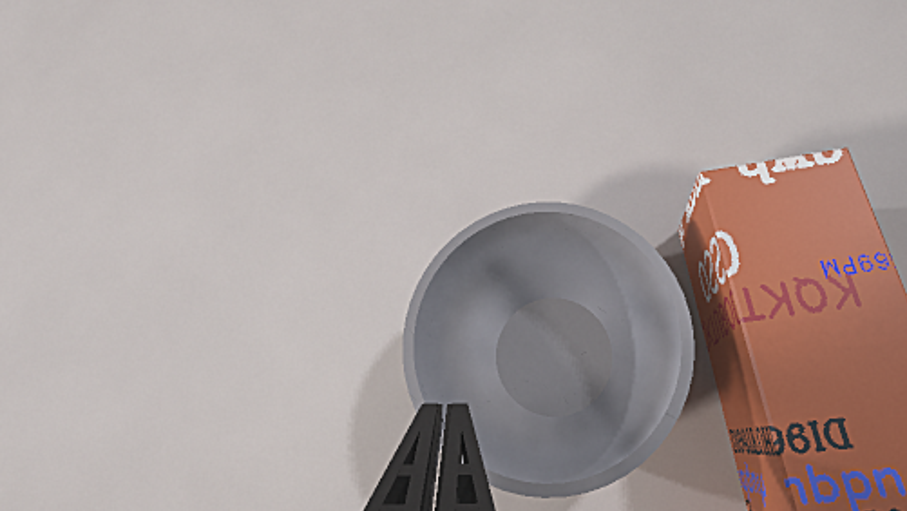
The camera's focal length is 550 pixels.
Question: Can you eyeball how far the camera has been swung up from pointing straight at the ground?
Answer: 23 deg

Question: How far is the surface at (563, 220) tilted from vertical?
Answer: 7 deg

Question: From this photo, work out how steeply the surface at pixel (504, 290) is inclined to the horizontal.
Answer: 49 deg

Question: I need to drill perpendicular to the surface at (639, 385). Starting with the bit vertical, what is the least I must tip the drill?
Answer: 55 deg

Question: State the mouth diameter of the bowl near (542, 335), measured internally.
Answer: 75 mm

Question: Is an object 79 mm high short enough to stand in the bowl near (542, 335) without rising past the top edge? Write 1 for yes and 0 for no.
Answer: 0

